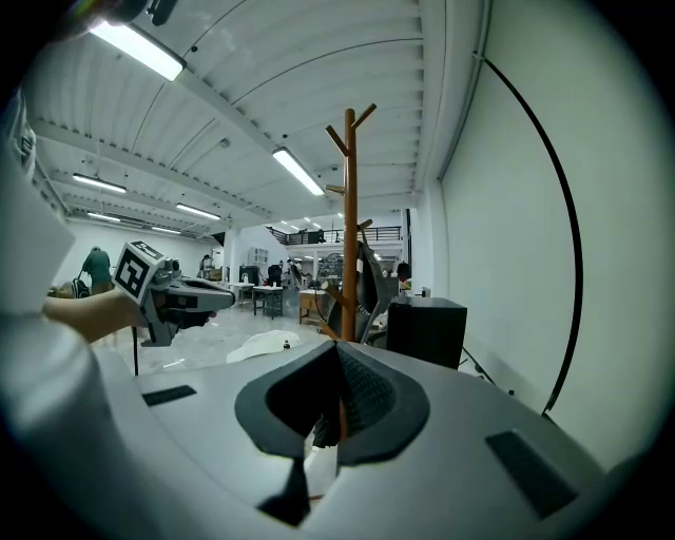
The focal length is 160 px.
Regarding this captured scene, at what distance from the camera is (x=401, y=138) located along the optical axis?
63.41 inches

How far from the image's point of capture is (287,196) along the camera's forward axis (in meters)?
3.224

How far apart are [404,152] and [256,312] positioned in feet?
15.224

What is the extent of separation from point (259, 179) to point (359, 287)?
304.0 cm

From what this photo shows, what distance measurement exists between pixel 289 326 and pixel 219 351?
4.996 feet

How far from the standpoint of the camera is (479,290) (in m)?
1.097

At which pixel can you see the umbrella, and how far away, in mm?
(366, 288), 374 mm

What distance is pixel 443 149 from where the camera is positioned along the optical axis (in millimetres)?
1352

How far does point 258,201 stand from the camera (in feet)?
11.085

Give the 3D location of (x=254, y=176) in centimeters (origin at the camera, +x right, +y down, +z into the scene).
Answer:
(-146.6, -157.1, 238.6)

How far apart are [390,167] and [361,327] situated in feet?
8.702

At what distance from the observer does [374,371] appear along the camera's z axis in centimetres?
7.0

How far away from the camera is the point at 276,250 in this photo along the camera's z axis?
459.4 cm

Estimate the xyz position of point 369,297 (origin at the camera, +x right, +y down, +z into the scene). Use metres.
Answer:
(0.072, 0.074, 0.363)

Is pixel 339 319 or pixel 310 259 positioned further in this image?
pixel 310 259

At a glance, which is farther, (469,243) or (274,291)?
(274,291)

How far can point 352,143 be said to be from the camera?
1.198 ft

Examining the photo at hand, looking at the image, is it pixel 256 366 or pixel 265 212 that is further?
pixel 265 212
